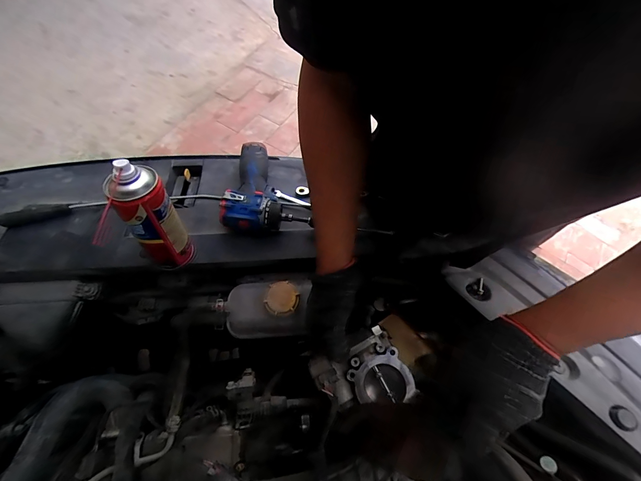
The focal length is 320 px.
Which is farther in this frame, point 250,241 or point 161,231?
point 250,241

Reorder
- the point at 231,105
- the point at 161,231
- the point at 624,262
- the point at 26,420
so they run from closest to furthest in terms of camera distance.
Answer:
the point at 624,262 < the point at 161,231 < the point at 26,420 < the point at 231,105

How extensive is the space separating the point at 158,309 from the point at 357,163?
1.406 ft

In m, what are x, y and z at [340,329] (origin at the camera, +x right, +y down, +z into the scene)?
(0.025, 0.112, 0.408)

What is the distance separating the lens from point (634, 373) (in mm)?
444

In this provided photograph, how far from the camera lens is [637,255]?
29.7 centimetres

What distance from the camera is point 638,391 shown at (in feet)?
1.41

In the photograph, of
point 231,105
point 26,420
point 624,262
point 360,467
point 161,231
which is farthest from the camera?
point 231,105

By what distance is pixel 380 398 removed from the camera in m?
0.42

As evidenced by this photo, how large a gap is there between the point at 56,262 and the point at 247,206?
34.9cm

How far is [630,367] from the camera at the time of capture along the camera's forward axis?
1.474 ft

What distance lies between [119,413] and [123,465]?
11.3 cm

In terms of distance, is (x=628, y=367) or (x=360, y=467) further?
(x=628, y=367)

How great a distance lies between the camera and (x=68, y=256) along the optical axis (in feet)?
1.84

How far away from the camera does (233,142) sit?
4.966 feet

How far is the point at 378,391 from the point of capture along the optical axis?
1.387ft

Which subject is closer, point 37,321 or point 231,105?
point 37,321

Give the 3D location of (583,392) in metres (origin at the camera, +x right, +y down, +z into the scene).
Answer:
(0.351, 0.203, 0.431)

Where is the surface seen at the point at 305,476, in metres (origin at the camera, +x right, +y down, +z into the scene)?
(-0.018, 0.281, 0.384)

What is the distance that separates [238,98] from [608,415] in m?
1.74

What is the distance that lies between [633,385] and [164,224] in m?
0.67

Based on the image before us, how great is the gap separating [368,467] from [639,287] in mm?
337

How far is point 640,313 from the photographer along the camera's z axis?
0.28 m
